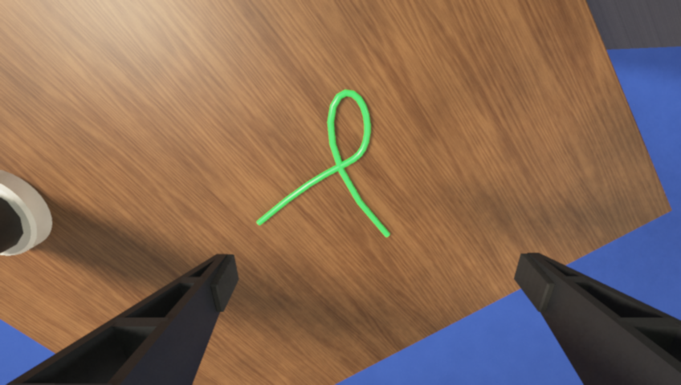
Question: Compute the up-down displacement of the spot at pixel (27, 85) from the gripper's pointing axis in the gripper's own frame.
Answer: 4.4 centimetres up

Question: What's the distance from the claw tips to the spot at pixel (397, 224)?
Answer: 21.1 centimetres

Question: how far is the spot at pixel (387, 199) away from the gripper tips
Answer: 19.9 centimetres

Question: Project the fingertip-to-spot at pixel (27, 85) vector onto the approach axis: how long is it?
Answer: 18.7 centimetres

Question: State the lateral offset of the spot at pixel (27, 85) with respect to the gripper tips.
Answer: 28.7 centimetres to the left

